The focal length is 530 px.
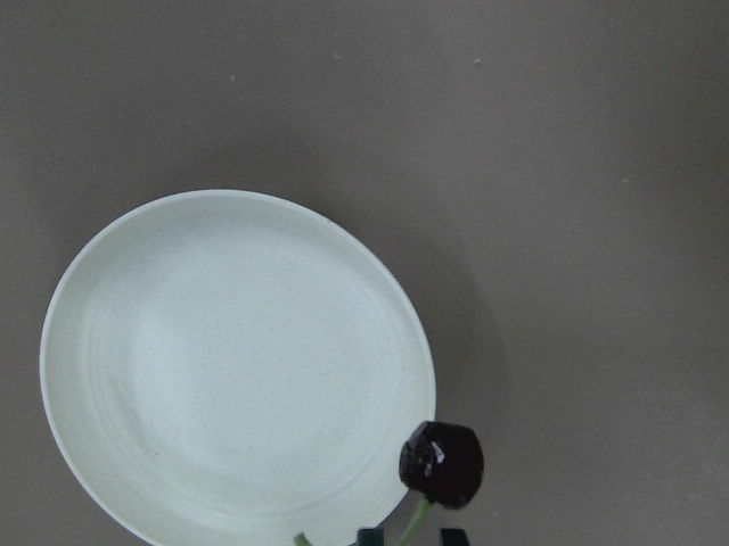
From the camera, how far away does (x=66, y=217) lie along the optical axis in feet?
0.926

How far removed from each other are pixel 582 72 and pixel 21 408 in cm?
35.4

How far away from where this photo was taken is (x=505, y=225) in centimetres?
26.5

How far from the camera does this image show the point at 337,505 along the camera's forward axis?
282 mm

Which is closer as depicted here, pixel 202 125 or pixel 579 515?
pixel 202 125

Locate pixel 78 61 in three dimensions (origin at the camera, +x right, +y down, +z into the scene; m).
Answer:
(-0.146, -0.107, 0.267)

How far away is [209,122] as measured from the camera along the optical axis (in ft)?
0.876

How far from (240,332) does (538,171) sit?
17.4cm

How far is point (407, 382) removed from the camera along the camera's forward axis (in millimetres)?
269

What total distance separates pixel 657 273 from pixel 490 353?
0.092m

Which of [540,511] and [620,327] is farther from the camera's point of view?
[540,511]

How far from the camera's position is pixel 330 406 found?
28.5 centimetres

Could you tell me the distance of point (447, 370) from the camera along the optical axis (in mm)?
280

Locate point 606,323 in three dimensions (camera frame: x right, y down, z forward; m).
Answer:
(0.123, 0.027, 0.270)

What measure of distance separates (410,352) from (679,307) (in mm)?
138

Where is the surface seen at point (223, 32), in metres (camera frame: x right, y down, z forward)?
(-0.070, -0.118, 0.259)

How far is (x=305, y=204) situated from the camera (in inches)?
10.65

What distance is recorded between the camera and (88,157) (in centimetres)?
27.5

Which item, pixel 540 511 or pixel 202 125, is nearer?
pixel 202 125

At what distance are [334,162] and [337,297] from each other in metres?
0.069

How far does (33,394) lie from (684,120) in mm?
375
